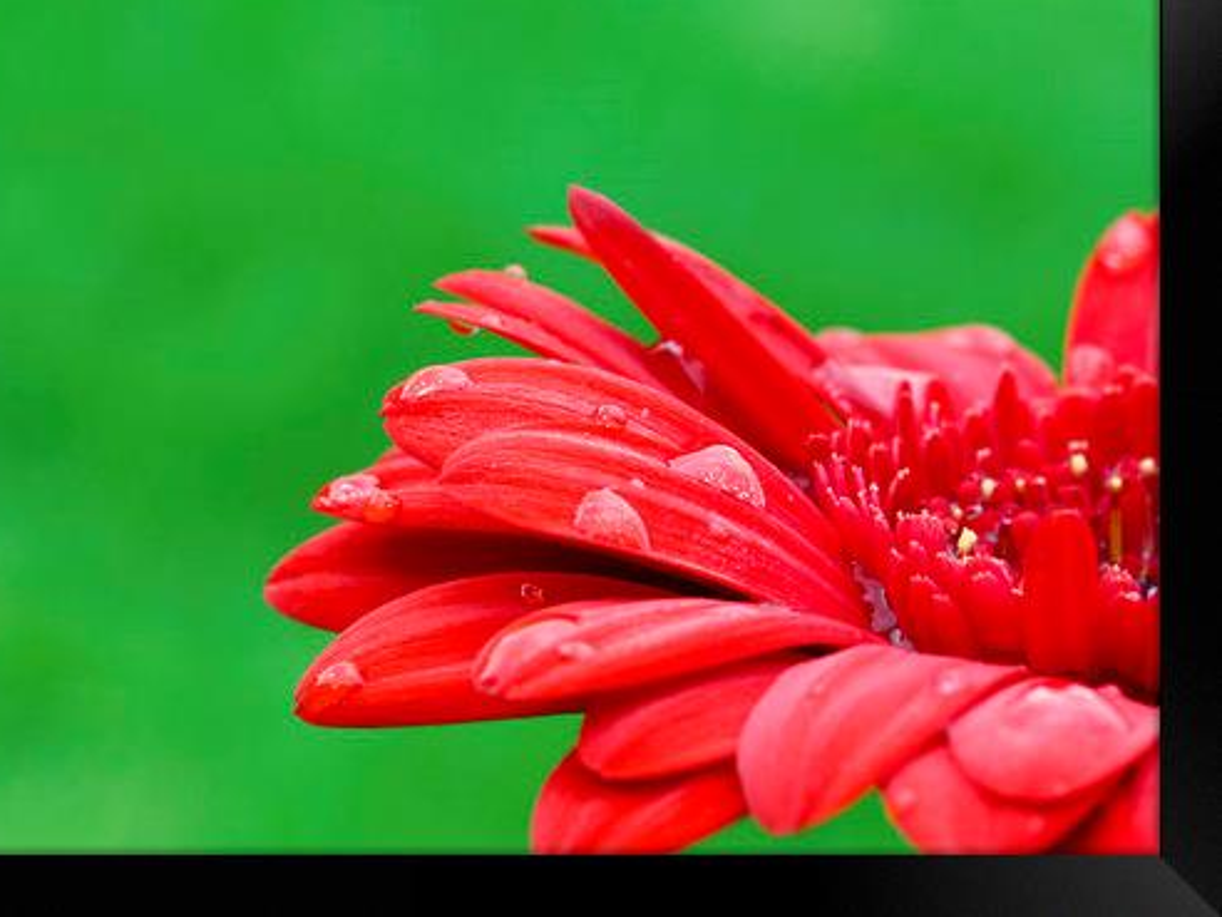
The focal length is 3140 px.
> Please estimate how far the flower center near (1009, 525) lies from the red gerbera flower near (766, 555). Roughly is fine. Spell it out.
Three centimetres
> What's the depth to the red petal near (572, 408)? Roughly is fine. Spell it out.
Twenty-four centimetres
